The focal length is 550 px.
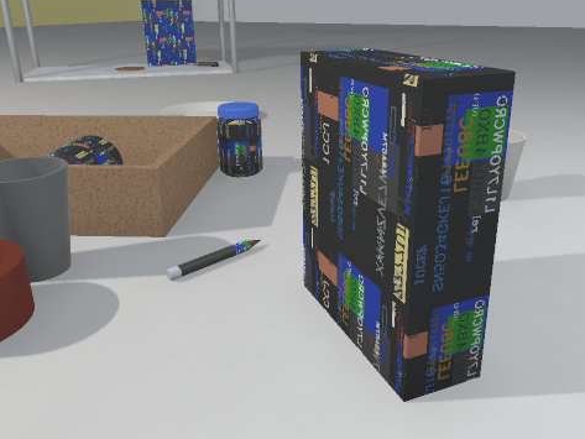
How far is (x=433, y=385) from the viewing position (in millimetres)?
344

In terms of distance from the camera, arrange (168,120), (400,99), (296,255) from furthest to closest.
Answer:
(168,120), (296,255), (400,99)

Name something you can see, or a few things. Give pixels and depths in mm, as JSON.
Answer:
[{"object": "pen", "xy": [209, 259], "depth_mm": 513}, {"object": "cup", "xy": [27, 209], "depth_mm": 466}, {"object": "box", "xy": [403, 207], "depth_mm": 302}, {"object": "jar", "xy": [239, 139], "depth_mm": 742}]

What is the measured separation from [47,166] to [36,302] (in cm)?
13.1

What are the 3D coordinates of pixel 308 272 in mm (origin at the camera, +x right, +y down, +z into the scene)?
(14, 44, 462)

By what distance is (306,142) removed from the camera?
421 mm

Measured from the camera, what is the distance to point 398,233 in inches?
12.26

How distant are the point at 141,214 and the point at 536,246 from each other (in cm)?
40.1

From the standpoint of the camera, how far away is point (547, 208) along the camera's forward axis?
2.077 feet

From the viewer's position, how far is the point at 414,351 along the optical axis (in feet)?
1.075

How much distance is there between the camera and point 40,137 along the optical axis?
82.1 cm

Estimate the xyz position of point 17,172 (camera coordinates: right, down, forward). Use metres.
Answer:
(-0.252, -0.044, 0.518)

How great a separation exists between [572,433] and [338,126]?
23.1cm

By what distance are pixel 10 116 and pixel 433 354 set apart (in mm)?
726

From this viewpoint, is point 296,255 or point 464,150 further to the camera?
point 296,255

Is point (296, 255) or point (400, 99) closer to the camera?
point (400, 99)

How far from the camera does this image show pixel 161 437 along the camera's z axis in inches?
12.65

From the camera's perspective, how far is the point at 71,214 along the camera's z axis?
0.583 metres
